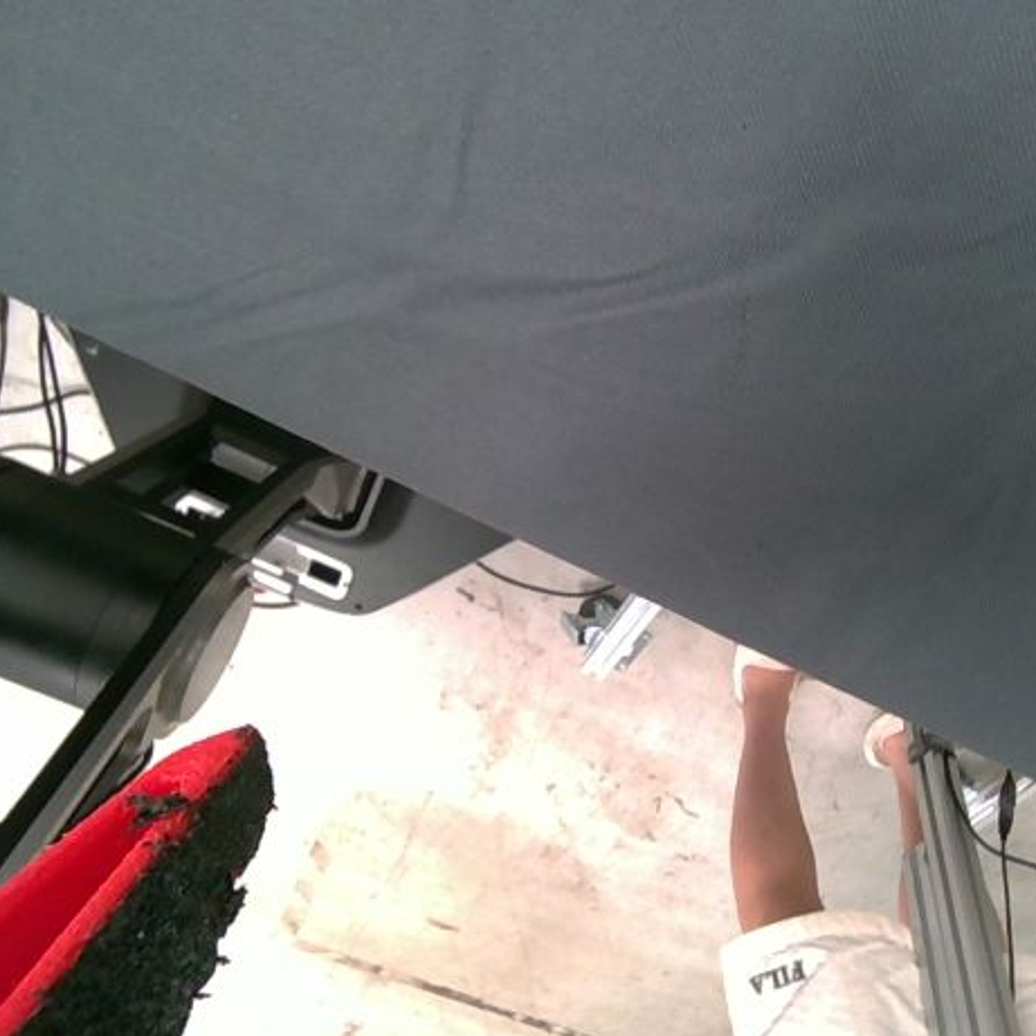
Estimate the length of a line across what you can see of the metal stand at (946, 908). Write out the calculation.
Actual size: about 8.3 cm
Endpoints: (913, 915), (990, 899)
Size in the image = sqrt((990 - 913)^2 + (915 - 899)^2) = 79 px
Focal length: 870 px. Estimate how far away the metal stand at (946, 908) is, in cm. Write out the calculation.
Depth = focal length * actual size / size in the image = 870 * 8.3 / 79 = 91.4 cm
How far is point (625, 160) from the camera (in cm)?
20.0
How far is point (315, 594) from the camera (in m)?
1.043
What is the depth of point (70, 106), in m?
0.207
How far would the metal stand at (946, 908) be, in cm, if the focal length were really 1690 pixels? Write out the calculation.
Depth = focal length * actual size / size in the image = 1690 * 8.3 / 79 = 177.6 cm
